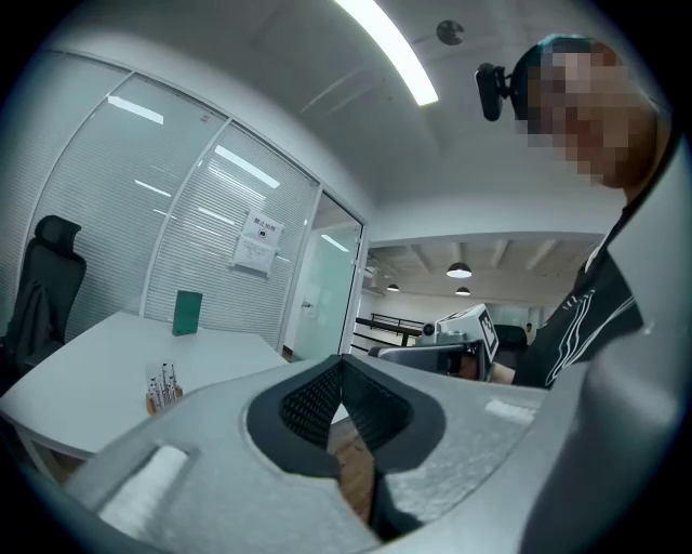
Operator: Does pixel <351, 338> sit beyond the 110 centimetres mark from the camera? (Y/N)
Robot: Y
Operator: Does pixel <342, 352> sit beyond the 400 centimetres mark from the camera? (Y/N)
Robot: N
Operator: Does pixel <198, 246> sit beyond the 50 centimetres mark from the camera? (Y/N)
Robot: Y
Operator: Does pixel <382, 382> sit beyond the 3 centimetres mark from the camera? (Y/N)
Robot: Y
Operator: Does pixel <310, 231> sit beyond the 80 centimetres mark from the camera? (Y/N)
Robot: Y
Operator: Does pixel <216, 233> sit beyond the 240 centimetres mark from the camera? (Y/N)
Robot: N
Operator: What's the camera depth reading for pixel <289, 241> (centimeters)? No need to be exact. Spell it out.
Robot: one hundred forty-nine centimetres
